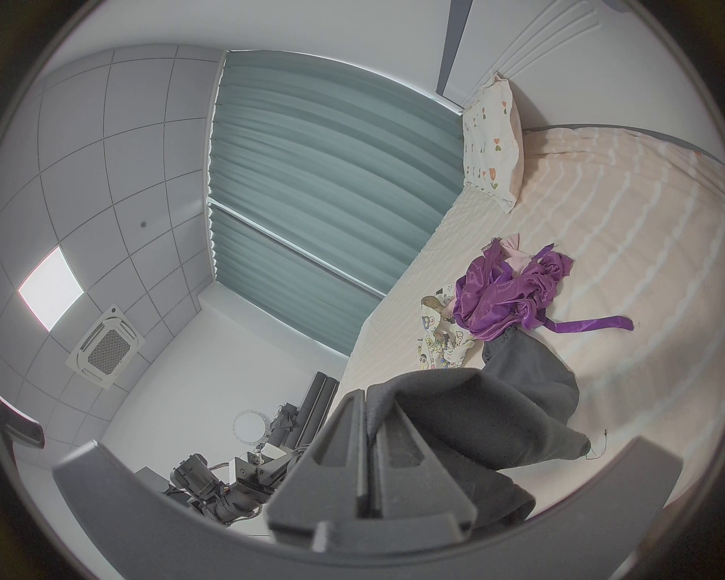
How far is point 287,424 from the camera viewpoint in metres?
2.156

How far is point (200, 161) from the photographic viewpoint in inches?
62.02

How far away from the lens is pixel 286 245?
2.139 m

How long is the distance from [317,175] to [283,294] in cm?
173.6

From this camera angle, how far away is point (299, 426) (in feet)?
7.328

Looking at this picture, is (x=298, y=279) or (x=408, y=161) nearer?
(x=408, y=161)

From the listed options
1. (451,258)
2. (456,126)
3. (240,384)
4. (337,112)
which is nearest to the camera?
(451,258)

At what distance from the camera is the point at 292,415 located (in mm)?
2302

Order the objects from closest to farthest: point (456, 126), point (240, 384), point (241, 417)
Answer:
point (456, 126)
point (241, 417)
point (240, 384)

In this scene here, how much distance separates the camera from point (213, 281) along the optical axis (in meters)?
2.997

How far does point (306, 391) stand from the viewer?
2.870 m

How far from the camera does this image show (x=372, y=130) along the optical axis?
1.244 meters

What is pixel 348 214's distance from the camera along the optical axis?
5.703ft

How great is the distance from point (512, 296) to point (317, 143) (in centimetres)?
177.8

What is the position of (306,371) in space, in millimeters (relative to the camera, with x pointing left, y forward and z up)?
(898, 3003, -1322)

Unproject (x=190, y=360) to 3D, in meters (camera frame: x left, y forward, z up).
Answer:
(2.745, 2.397, -1.111)

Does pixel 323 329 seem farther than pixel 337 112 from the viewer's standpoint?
Yes

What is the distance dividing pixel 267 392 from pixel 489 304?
10.659 feet

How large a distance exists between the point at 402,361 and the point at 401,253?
4.151 ft

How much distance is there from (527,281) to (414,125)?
4.842ft

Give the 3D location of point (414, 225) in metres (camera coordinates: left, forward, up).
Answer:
(-0.461, 1.640, 0.573)

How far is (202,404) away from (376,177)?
364.8 cm

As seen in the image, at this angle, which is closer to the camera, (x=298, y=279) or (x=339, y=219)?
(x=339, y=219)
